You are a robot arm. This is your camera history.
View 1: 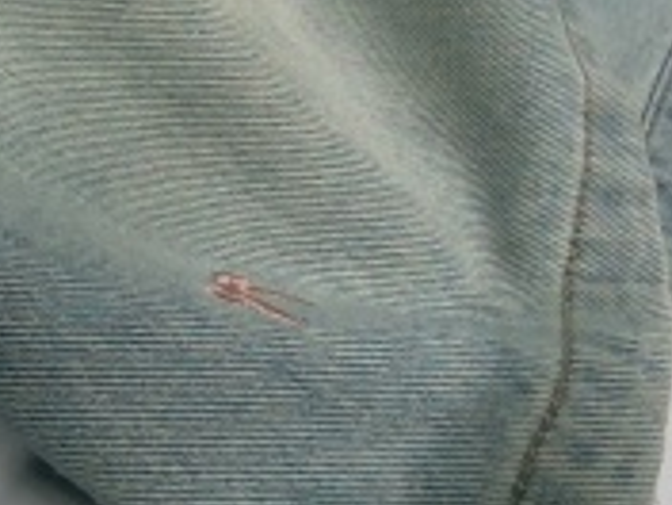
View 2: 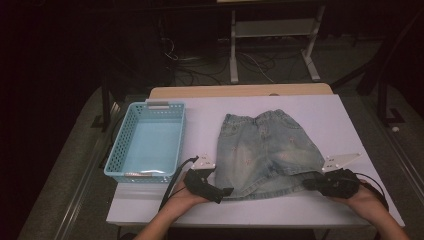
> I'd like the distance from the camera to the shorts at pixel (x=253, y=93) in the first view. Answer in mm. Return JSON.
{"value_mm": 133}
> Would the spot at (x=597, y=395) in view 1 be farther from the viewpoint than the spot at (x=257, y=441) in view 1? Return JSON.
{"value": true}
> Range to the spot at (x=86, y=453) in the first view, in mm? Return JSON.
{"value_mm": 95}
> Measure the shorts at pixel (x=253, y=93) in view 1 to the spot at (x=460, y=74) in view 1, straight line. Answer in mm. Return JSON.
{"value_mm": 47}
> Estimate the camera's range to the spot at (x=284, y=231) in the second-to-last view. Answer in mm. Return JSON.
{"value_mm": 125}
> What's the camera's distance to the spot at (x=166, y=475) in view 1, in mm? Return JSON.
{"value_mm": 97}
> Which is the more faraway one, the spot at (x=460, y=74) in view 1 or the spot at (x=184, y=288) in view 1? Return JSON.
{"value": "spot at (x=460, y=74) in view 1"}
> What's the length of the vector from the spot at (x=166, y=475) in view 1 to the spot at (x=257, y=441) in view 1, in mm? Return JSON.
{"value_mm": 12}
